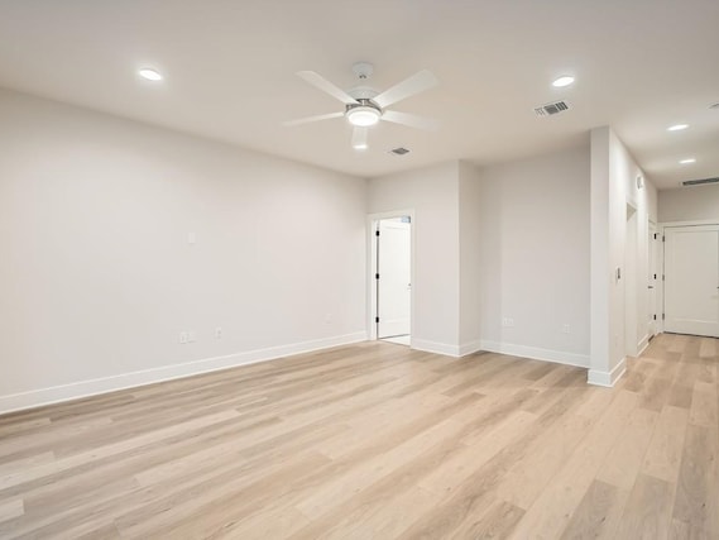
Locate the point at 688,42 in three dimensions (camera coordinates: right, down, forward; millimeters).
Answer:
(2167, -1499, 2401)

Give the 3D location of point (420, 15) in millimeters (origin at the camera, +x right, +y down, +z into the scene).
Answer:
(365, -1519, 2236)

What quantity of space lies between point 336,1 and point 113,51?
170cm

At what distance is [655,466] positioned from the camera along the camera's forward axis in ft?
7.68

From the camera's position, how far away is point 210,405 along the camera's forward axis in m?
3.51

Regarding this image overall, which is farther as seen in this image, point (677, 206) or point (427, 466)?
point (677, 206)

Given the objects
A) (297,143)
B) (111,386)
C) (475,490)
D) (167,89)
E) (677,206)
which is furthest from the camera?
(677,206)

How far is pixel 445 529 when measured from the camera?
5.94 ft

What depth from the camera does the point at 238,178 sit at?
16.1 ft

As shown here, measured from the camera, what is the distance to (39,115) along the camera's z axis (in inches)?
138

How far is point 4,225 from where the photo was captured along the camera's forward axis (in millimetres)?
3366

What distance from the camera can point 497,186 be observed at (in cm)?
549

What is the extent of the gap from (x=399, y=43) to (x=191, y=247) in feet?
10.6

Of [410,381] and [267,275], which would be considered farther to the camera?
[267,275]

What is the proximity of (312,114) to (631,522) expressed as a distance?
388 centimetres

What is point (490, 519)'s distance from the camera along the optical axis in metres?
1.88

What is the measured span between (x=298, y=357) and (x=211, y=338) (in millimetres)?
1219

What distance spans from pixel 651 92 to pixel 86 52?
4.44 m

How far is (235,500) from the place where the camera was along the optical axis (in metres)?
2.08

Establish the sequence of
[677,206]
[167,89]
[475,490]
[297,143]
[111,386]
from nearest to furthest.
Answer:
[475,490]
[167,89]
[111,386]
[297,143]
[677,206]

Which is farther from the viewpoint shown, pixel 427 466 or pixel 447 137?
pixel 447 137

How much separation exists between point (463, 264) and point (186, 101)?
3857mm

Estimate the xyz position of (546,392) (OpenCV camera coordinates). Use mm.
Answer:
(1887, 1234, 3723)
